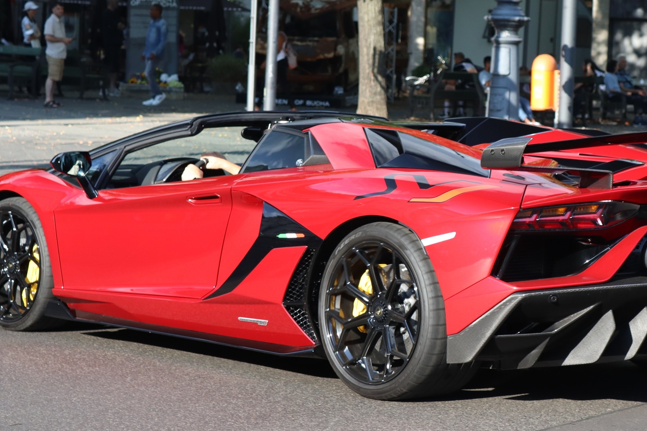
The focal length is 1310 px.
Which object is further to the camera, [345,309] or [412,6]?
[412,6]

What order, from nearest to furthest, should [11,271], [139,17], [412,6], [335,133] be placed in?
[335,133] < [11,271] < [139,17] < [412,6]

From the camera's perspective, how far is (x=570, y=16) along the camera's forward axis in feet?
48.1

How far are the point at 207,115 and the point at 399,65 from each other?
3889 centimetres

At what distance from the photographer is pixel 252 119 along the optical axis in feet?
21.3

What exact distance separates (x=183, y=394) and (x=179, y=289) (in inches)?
27.4

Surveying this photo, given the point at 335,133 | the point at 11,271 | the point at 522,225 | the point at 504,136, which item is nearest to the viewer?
the point at 522,225

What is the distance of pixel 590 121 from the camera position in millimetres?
28766

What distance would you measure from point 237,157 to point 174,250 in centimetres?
224

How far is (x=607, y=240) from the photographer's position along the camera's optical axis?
5110 mm

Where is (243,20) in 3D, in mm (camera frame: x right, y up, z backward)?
(-2752, 6721, -45477)

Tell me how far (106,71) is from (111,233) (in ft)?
77.2

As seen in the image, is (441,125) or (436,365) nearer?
(436,365)

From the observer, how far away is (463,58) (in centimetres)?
2939

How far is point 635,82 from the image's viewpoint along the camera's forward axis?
3055cm

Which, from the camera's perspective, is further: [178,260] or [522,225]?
[178,260]

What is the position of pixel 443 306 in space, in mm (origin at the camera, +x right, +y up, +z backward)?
(466, -354, -5106)

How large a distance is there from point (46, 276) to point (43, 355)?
0.54 m

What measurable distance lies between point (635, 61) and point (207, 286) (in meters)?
28.8

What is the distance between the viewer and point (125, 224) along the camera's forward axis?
6.47m

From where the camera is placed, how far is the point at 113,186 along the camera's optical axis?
695cm

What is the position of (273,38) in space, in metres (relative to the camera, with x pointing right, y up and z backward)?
(-0.56, 1.99, -14.77)

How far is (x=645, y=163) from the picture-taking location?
20.2 feet
